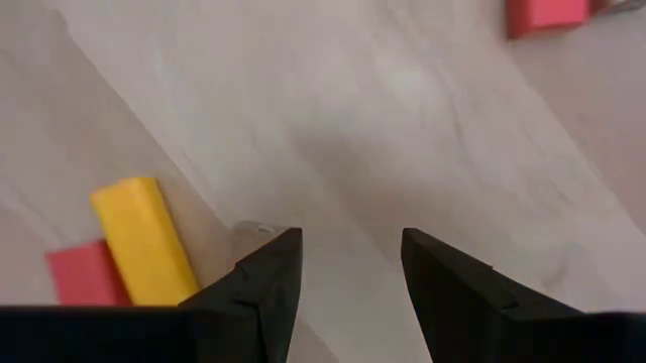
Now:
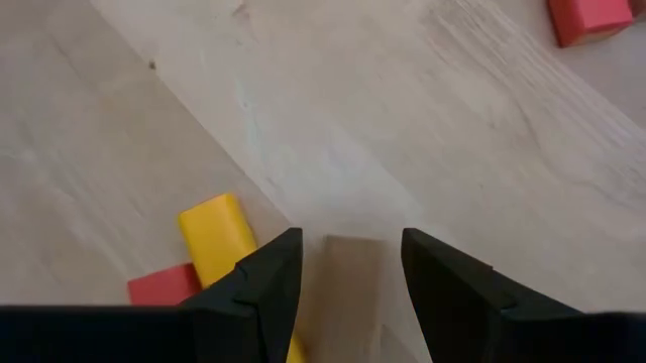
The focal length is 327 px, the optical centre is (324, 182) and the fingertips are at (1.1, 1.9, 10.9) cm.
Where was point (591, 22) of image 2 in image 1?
[541, 20]
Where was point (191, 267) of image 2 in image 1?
[105, 244]
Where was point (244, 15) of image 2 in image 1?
out of view
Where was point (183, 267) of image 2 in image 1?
[98, 243]
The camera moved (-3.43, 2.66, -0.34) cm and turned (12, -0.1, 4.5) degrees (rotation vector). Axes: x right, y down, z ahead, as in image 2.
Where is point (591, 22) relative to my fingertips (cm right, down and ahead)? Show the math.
In image 1: (541, 20)
Lens distortion: small
Corrected for the turn = (541, 20) rotated by (-12, 0.1, -4.5) degrees = (515, 83)
Parallax in x = 515 − 591 = -76 px
Pixels from centre = 515 − 324 = 191 px
Depth = (focal length × move right − pixels from centre × move ahead) ÷ parallax = (327 × (-3.43) − 191 × (-0.34)) ÷ (-76) = (-1121.61 − (-64.94)) ÷ (-76) = -1056.67 ÷ (-76) = 13.9 cm
Right of the camera ≈ 11.5 cm
Down from the camera ≈ -6.9 cm
Offset = (right, down, depth) − fingertips = (11.5, -6.9, 13.9) − (1.1, 1.9, 10.9) = (10.4, -8.8, 3.0) cm
Would the fingertips close on that exact spot? no
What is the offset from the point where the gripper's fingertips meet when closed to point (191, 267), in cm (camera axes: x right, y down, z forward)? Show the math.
In image 1: (105, 244)
Lens distortion: small
Corrected for the turn = (105, 244) rotated by (-12, 0.1, -4.5) degrees = (99, 338)
Parallax in x = 99 − 191 = -92 px
Pixels from centre = 99 − 324 = -225 px
Depth = (focal length × move right − pixels from centre × move ahead) ÷ parallax = (327 × (-3.43) − (-225) × (-0.34)) ÷ (-92) = (-1121.61 − 76.5) ÷ (-92) = -1198.11 ÷ (-92) = 13.0 cm
Right of the camera = (x − centre x) × depth ÷ focal length = (191 − 324) × 13.0 ÷ 327 = -5.3 cm
Down from the camera = (y − centre y) × depth ÷ focal length = (267 − 182) × 13.0 ÷ 327 = 3.4 cm
Offset = (right, down, depth) − fingertips = (-5.3, 3.4, 13.0) − (1.1, 1.9, 10.9) = (-6.4, 1.5, 2.1) cm
Would the fingertips close on that exact spot? no
